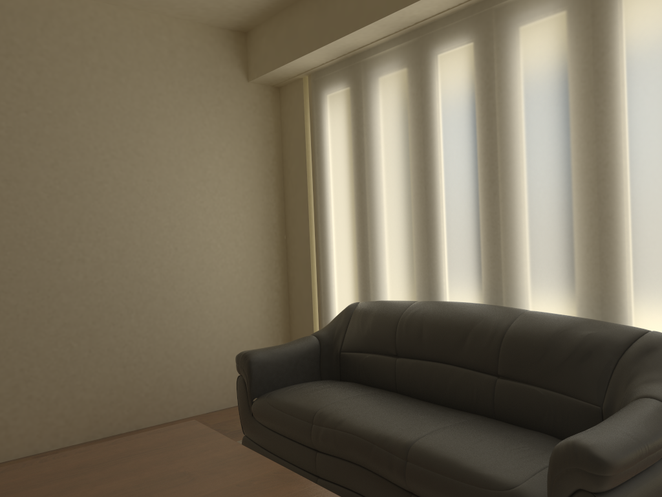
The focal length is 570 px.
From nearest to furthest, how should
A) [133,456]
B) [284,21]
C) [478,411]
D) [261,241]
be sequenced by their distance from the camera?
[133,456] → [478,411] → [284,21] → [261,241]

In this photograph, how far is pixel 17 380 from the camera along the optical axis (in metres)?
3.62

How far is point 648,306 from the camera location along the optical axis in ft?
8.41

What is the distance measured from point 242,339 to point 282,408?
160 centimetres

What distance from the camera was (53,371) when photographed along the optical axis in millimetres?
3755

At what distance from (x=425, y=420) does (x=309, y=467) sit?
718 mm

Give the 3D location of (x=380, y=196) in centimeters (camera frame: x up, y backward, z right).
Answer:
(35, -391, 34)

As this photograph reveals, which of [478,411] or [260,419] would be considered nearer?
[478,411]

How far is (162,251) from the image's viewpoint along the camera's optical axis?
422 cm

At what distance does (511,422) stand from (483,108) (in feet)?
5.53

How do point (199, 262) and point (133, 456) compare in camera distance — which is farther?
point (199, 262)

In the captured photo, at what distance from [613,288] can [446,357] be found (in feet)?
2.83

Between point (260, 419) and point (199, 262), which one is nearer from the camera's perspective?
point (260, 419)

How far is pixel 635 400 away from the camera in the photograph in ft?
6.94

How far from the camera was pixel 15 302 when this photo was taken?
3624mm

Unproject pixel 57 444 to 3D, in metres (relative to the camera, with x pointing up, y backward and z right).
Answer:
(-1.29, -3.77, -1.80)

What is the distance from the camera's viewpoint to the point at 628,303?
8.64 feet

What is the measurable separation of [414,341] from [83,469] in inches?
68.0

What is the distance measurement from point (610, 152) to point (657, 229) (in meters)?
0.41

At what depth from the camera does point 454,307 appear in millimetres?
3087

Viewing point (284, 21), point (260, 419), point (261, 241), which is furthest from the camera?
point (261, 241)

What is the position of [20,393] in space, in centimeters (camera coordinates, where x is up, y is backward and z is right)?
(-92, -363, -197)

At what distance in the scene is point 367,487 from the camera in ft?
8.39
